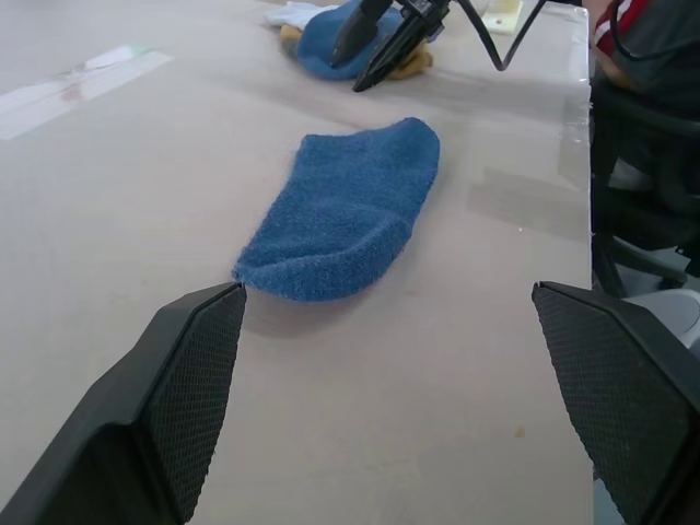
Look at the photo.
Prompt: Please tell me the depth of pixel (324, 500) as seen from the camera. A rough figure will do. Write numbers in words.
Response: six inches

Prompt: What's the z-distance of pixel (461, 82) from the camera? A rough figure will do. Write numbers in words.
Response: sixteen inches

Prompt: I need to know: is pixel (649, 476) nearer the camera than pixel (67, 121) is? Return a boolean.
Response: true

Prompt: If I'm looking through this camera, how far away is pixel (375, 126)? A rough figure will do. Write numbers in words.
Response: thirteen inches

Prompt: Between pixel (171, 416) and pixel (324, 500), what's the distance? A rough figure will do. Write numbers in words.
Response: four inches

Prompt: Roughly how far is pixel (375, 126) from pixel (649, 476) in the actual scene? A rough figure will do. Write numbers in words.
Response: twelve inches

